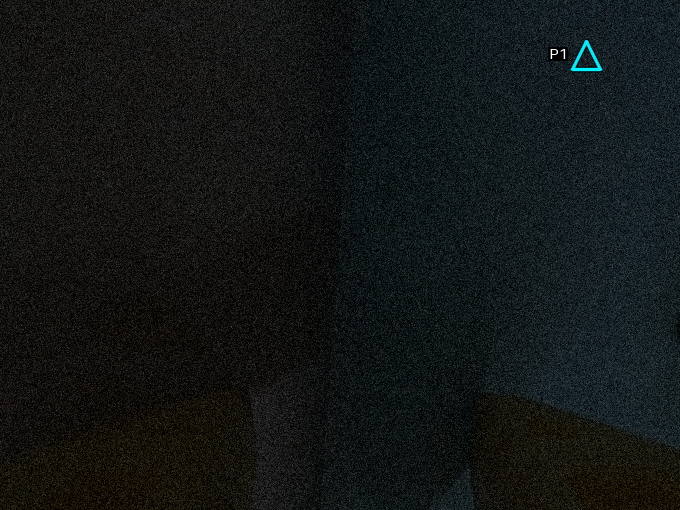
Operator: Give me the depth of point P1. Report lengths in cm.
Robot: 9.9 cm
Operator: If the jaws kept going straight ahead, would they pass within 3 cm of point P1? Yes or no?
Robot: No
